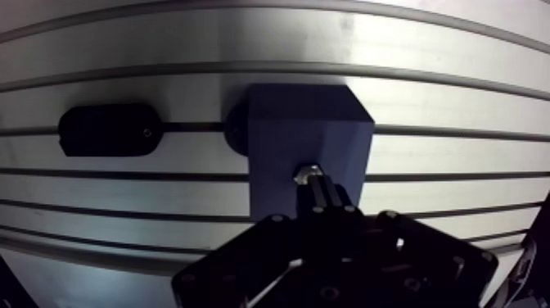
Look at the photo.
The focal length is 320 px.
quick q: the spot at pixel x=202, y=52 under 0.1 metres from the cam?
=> Nope
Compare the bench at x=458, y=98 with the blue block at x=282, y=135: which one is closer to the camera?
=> The blue block
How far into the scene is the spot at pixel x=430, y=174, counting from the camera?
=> 0.285 metres
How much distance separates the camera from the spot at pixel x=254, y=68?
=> 0.235 metres
